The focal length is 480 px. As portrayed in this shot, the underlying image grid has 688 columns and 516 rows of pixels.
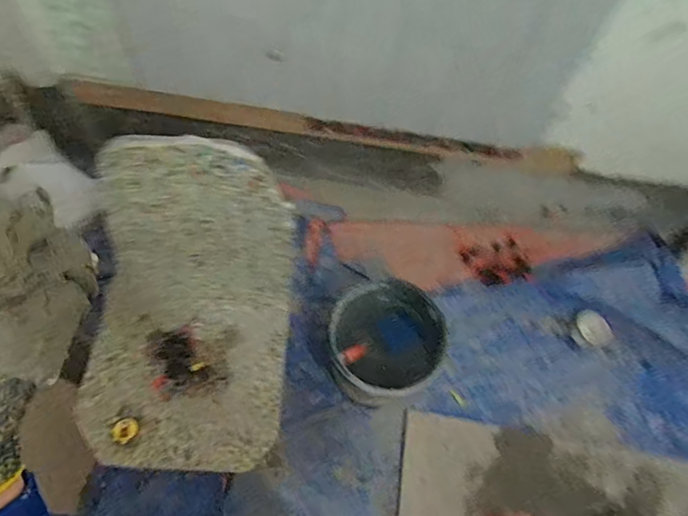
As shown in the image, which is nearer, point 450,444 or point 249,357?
point 249,357

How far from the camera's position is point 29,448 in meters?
1.173

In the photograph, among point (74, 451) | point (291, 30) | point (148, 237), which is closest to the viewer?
point (148, 237)

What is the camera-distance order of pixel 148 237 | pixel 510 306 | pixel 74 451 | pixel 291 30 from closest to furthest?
pixel 148 237 < pixel 74 451 < pixel 291 30 < pixel 510 306

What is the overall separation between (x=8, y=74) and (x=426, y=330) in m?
1.443

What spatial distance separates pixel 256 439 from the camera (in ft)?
3.318

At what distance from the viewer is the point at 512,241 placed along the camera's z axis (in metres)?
1.756

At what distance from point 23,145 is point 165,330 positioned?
87.5cm

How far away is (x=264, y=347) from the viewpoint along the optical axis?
112.4cm

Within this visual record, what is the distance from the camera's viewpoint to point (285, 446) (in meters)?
1.392

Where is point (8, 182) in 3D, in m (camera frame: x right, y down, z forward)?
(-1.046, -0.236, 1.431)

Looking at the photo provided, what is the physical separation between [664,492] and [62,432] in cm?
166.1

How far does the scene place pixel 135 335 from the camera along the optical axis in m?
1.096

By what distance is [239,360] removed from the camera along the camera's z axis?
3.607 feet

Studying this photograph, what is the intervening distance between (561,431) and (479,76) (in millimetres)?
1104

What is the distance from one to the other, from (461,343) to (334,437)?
504 millimetres

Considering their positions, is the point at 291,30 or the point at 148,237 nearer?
the point at 148,237

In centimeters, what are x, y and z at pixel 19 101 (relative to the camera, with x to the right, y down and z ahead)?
(-100.3, -48.4, 142.3)

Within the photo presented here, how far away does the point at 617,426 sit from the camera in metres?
1.629

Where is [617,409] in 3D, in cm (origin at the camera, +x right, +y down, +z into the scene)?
(91.4, 50.7, 167.9)

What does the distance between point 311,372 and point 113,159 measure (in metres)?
0.858

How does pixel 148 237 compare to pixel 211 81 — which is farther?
pixel 211 81

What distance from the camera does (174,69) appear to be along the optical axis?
1.480 metres
